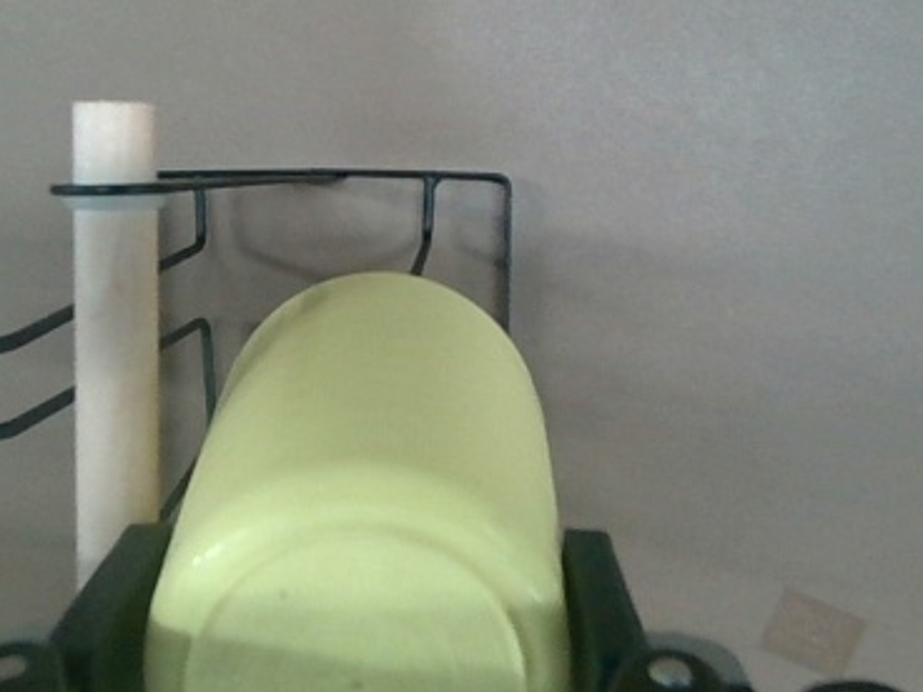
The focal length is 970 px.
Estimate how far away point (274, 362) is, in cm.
16.8
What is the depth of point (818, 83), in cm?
31.6
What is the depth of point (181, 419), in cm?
33.9
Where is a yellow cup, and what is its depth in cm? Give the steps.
Location: (362, 663)
Endpoints: (171, 546), (558, 546)
Size in the image = 558 − 171 = 387 px
Physical size ≈ 5.3 cm
Depth = focal length × physical size ÷ size in the image = 970 × 5.3 ÷ 387 = 13.3 cm
